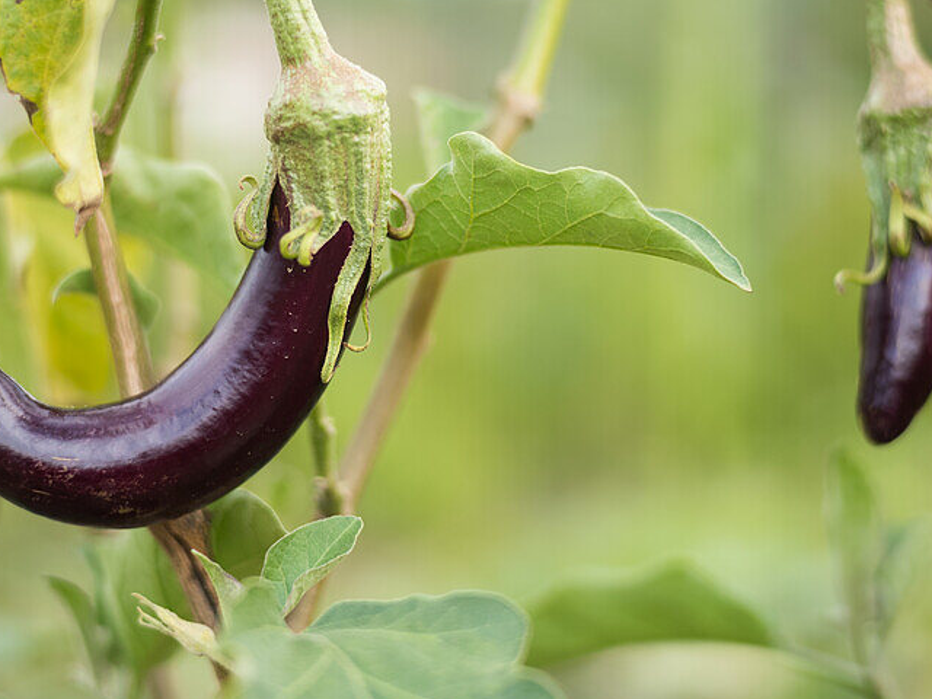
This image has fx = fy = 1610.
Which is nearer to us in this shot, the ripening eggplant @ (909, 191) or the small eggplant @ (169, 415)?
small eggplant
